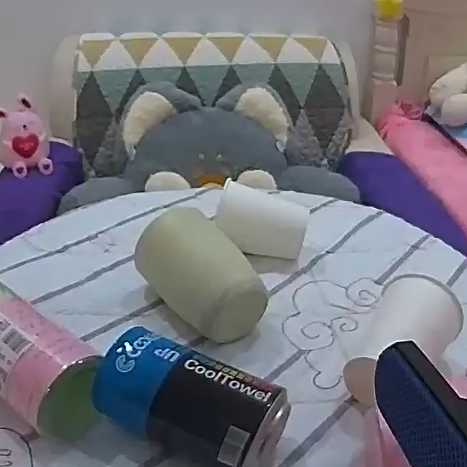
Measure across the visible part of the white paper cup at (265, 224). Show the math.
True size ≈ 8.7 cm
Endpoints: (217, 210), (304, 237)
Size in the image = √((304 - 217)² + (237 - 210)²) = 91 px
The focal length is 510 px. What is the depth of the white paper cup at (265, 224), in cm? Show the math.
Depth = focal length × true size / size in the image = 510 × 8.7 / 91 = 48.8 cm
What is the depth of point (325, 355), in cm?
37.1
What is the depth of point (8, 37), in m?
1.32
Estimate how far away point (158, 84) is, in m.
1.14
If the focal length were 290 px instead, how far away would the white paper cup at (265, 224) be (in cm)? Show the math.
Depth = focal length × true size / size in the image = 290 × 8.7 / 91 = 27.7 cm
